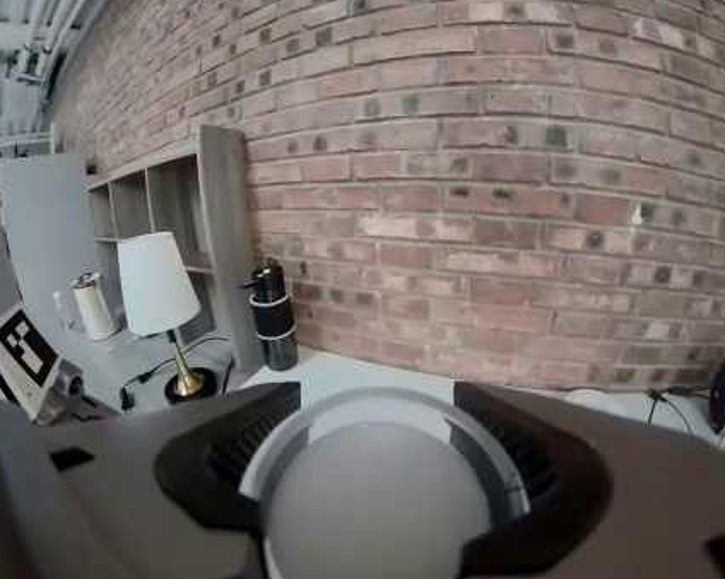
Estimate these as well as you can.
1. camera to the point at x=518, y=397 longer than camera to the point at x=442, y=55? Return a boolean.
false
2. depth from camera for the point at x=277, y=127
50.8 centimetres or so.
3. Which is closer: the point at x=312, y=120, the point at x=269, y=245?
Pretty sure it's the point at x=312, y=120.
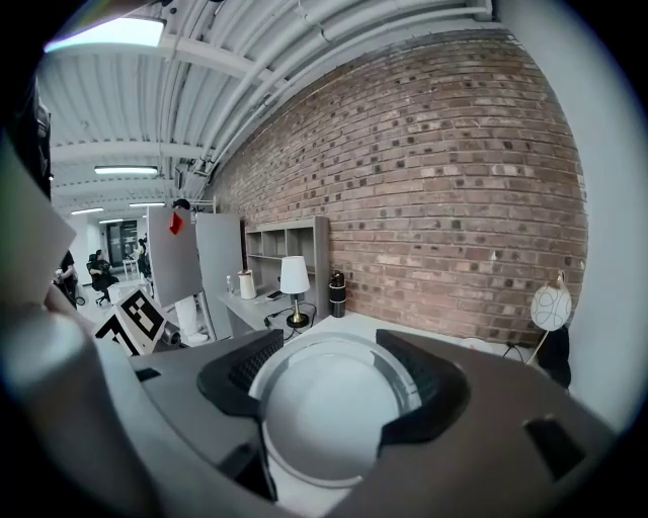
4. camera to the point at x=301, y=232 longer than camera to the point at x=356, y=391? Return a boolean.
true
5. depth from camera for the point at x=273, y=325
78.8 centimetres or so.
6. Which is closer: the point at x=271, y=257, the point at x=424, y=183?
Pretty sure it's the point at x=424, y=183.
